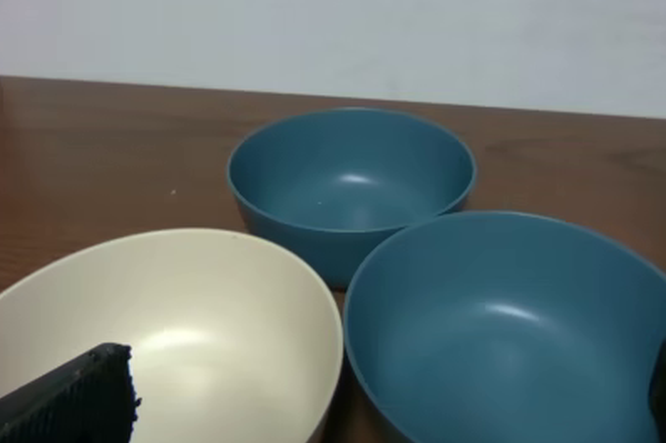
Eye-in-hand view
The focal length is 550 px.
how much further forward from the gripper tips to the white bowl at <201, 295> 17.1 centimeters
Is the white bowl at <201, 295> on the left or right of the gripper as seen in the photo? Left
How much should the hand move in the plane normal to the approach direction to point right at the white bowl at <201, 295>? Left 10.0 centimeters; down 11.9 centimeters
